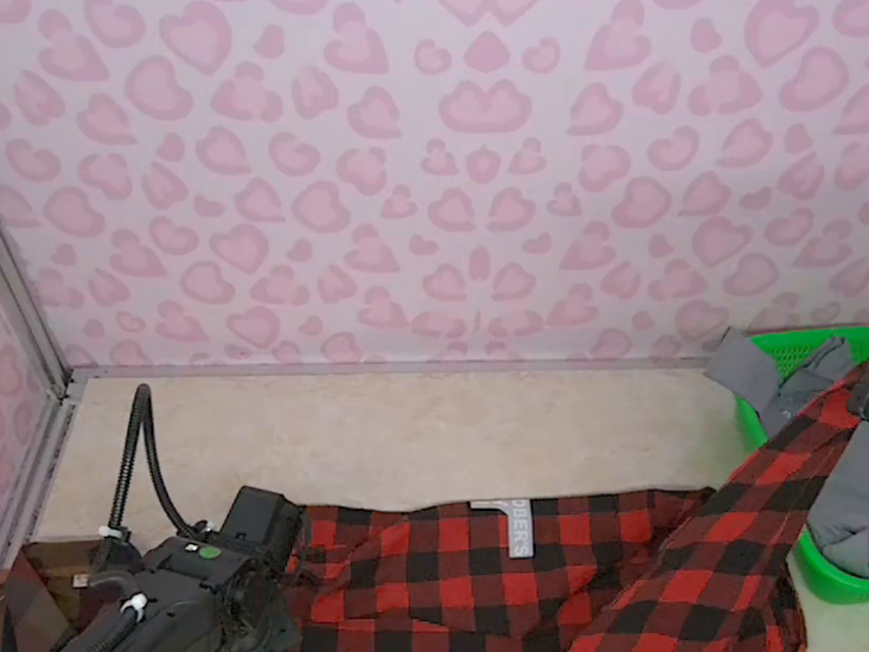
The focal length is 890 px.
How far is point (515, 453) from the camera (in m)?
1.135
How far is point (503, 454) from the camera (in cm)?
114.0
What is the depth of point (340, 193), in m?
1.061
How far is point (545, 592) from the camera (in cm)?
98.0
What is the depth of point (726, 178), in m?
1.050
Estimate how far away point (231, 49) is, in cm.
93.0
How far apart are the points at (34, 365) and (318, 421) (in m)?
0.398
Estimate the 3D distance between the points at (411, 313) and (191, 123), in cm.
36.6
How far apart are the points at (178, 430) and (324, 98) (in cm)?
47.3
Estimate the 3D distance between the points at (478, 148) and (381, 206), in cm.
13.8
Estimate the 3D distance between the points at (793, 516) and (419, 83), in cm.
59.2
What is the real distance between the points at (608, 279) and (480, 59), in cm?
34.4
